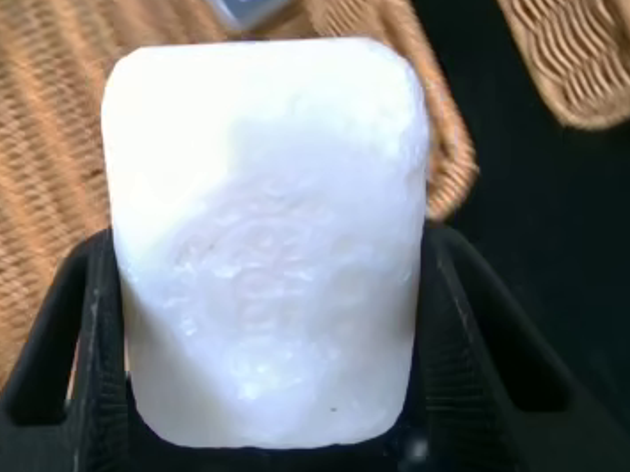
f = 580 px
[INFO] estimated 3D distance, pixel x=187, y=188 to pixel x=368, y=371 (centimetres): 5
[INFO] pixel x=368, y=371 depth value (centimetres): 12
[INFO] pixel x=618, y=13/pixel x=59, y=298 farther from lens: pixel x=618, y=13
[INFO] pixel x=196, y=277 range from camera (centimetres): 10
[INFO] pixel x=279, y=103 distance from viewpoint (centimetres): 10
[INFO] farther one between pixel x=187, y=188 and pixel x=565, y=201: pixel x=565, y=201
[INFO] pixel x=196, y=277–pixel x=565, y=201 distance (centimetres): 25
